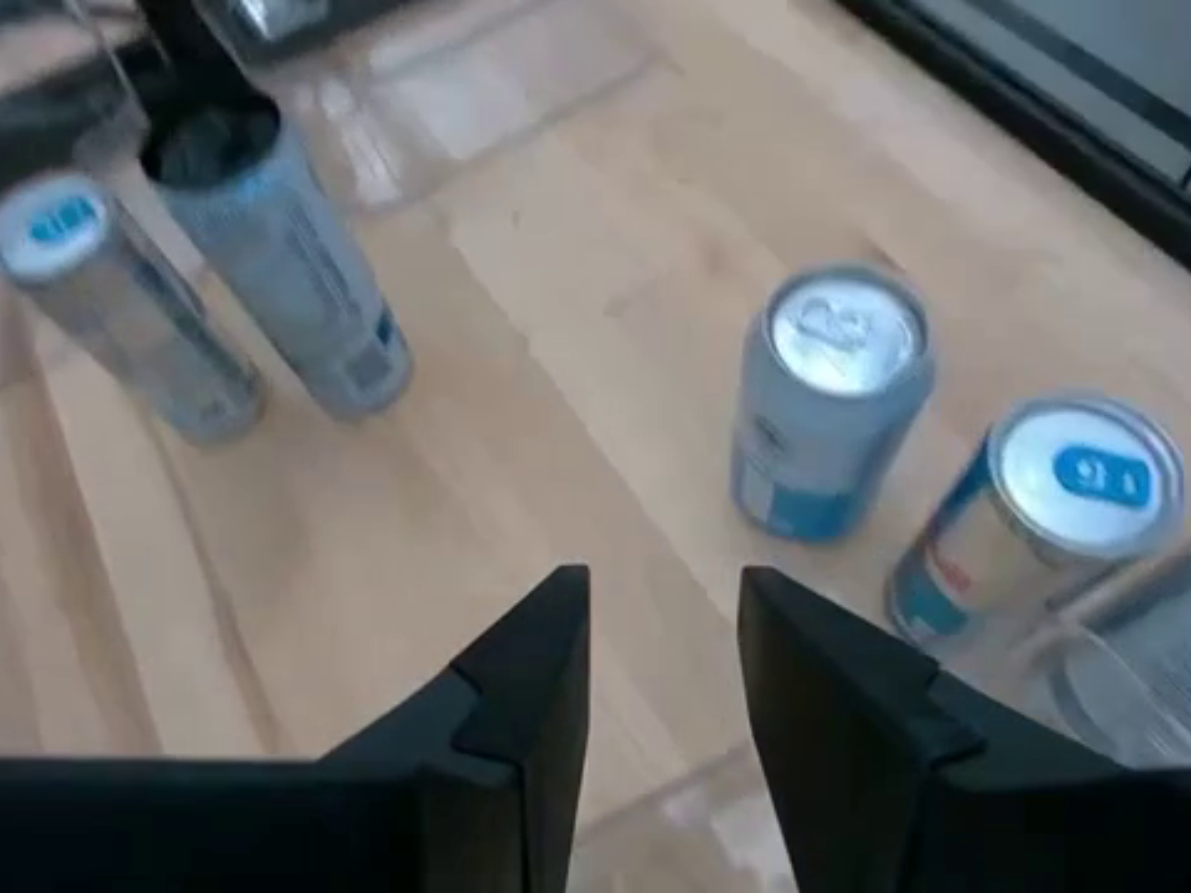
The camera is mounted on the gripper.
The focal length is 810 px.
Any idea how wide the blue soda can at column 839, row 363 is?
6.2 centimeters
